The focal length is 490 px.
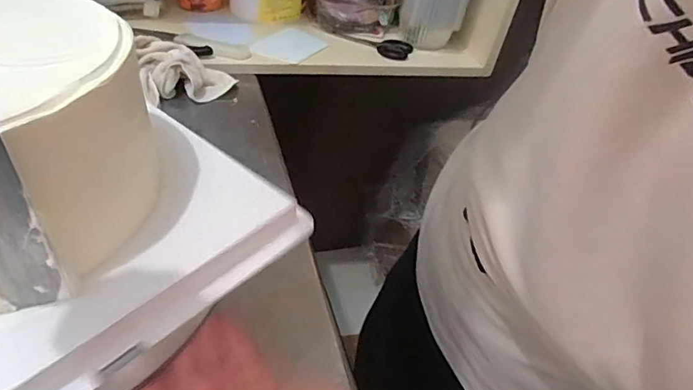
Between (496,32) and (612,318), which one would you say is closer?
(612,318)

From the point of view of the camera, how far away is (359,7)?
2.930 ft

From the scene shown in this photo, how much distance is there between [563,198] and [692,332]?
0.08 metres

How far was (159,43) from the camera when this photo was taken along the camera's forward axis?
661 mm

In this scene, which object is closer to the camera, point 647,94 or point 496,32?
point 647,94

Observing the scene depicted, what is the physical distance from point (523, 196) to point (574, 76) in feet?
0.27

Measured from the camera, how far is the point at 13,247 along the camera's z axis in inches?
7.72

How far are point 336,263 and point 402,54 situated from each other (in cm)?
78.5

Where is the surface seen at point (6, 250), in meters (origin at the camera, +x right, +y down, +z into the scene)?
(-0.148, 0.024, 0.196)

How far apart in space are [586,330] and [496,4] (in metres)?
0.63

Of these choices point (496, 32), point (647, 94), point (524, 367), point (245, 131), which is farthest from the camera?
point (496, 32)

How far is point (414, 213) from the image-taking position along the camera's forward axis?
126.2 cm

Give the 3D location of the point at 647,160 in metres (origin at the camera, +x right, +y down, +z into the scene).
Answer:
(0.135, -0.016, 0.242)

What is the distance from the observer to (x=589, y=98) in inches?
9.17

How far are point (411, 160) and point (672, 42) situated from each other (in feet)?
3.41

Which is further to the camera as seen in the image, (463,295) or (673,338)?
(463,295)

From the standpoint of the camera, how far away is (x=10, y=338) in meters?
0.21

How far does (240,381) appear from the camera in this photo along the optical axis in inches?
10.55

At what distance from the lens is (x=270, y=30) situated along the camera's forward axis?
840mm

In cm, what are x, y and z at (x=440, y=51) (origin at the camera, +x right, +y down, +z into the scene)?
(15.6, -24.9, 86.4)

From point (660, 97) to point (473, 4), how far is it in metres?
0.67

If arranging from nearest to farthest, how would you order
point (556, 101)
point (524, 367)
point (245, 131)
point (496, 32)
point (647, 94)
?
point (647, 94) < point (556, 101) < point (524, 367) < point (245, 131) < point (496, 32)

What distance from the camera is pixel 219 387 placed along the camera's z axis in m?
0.26
